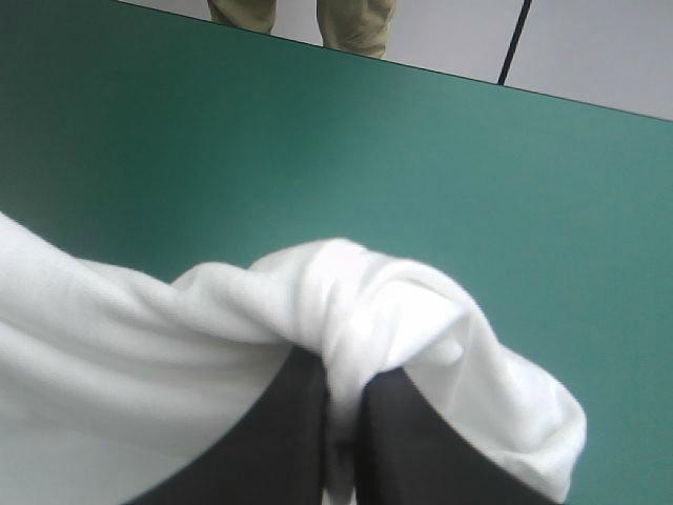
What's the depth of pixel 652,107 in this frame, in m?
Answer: 1.584 m
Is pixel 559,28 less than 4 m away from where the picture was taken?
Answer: yes
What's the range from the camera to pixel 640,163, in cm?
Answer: 51.1 cm
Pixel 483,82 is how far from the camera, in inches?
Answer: 21.4 in
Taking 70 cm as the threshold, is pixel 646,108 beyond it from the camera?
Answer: yes
